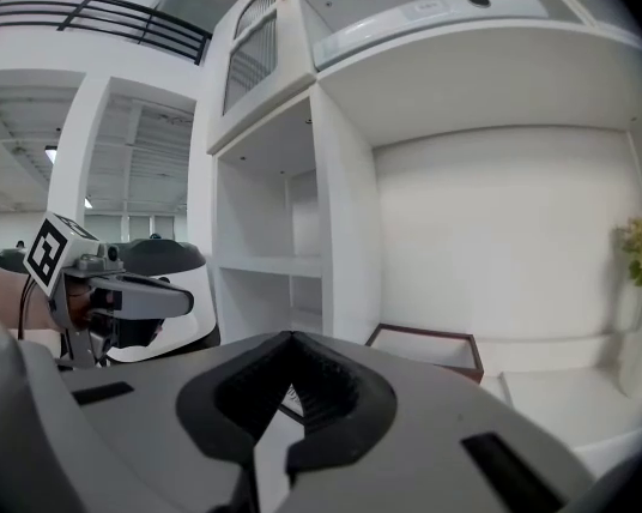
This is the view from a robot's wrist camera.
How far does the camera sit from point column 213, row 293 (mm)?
777 mm
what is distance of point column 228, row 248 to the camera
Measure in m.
0.360 m
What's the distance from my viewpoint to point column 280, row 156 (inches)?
14.3 in
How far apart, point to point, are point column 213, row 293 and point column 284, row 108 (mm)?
833 mm
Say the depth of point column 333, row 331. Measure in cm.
21.1 cm
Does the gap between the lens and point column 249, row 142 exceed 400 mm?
no
